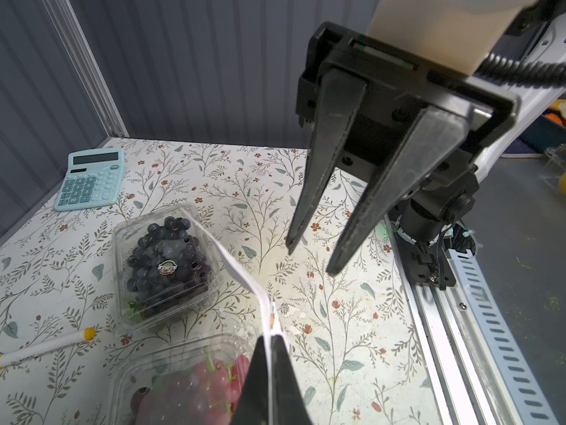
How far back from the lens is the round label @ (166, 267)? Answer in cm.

approximately 31.2 cm

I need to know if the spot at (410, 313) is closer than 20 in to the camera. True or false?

true

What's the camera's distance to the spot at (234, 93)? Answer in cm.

approximately 61.3 cm

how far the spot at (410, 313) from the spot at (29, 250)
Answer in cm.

approximately 64.8 cm

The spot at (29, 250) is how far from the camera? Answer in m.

approximately 0.398 m

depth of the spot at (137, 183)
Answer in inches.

approximately 20.6 in

